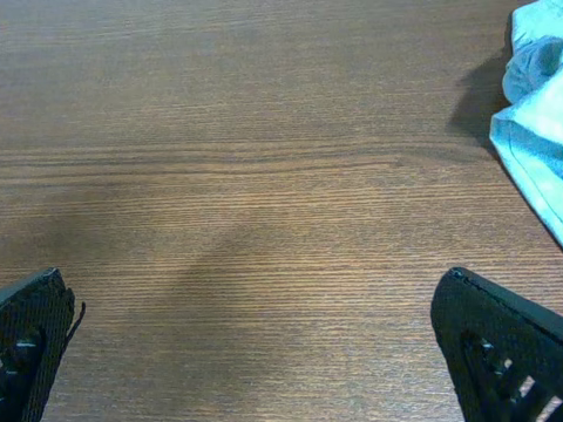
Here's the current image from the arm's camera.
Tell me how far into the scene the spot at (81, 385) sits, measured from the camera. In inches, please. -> 7.7
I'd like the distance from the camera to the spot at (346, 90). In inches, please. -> 12.2
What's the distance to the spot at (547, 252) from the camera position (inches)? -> 9.2
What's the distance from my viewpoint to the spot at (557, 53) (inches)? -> 9.7
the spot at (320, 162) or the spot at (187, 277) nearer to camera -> spot at (187, 277)
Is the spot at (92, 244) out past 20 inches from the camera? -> no
